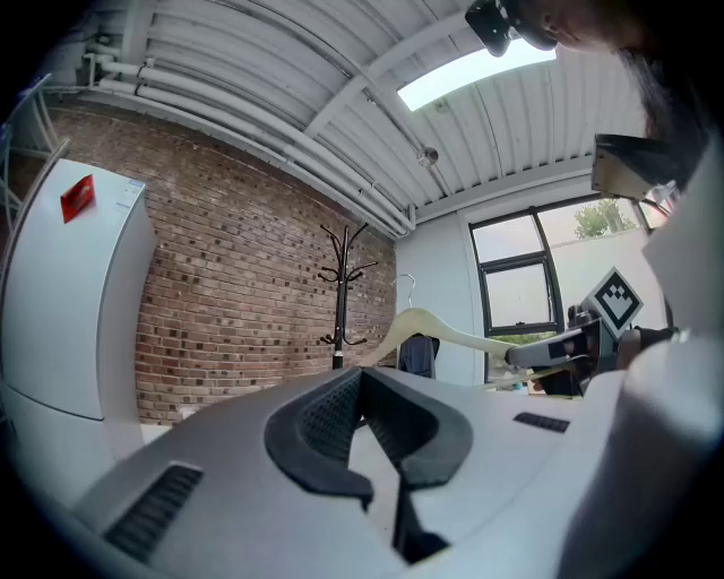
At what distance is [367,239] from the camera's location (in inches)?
88.31

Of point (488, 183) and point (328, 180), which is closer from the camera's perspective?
point (328, 180)

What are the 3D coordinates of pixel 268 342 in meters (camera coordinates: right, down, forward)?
(-0.694, 0.395, 1.148)

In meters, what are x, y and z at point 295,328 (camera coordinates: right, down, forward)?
(-0.544, 0.324, 1.331)

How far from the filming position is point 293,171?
1.413 metres

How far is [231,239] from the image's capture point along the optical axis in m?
1.021

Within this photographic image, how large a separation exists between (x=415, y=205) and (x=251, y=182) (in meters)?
2.230

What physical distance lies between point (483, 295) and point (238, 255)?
268.2cm

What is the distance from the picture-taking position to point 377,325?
2.175 m

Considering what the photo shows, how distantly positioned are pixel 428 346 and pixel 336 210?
189.6 centimetres

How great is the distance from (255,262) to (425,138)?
2.011 meters

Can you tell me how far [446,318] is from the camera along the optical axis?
204.8 cm

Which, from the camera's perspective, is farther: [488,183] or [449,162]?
[488,183]

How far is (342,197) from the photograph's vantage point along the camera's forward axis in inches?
69.32

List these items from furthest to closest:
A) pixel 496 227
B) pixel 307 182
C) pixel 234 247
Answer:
pixel 496 227 > pixel 307 182 > pixel 234 247

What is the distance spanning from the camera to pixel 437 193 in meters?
2.189

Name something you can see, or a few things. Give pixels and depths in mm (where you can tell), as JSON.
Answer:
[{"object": "coat rack", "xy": [341, 293], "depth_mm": 890}, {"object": "hanger", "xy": [445, 329]}]

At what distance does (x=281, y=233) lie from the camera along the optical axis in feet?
4.349
